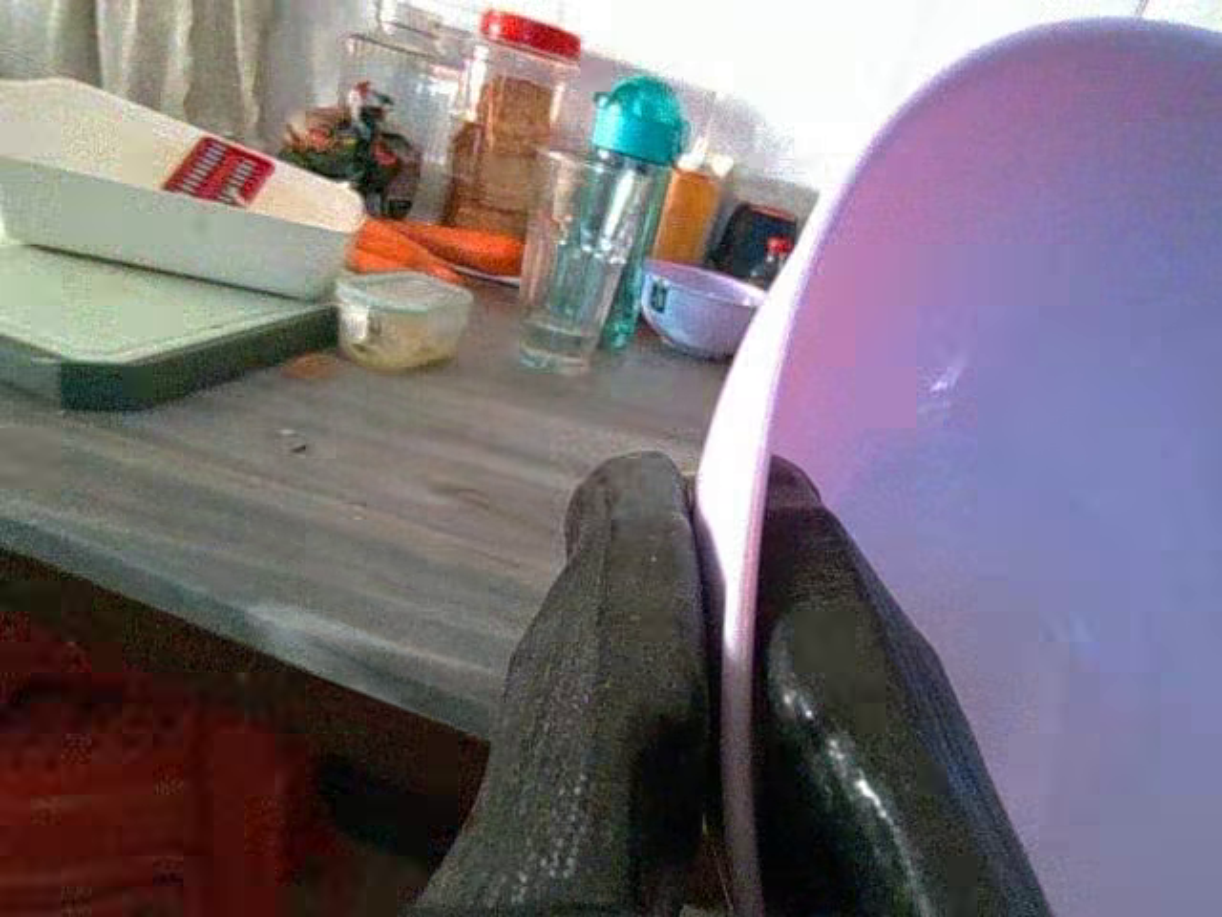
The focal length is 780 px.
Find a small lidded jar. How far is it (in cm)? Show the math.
Position in the image: (403, 318)
Edge pixels: (336, 319), (465, 322)
Apparent span = sqrt((465 - 336)**2 + (322 - 319)**2) = 129 px
Real span ~ 7.9 cm
Distance from the camera = focal length * real span / apparent span = 780 * 7.9 / 129 = 47.8 cm
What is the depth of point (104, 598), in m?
0.261
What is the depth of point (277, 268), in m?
0.474
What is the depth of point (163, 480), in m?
0.305
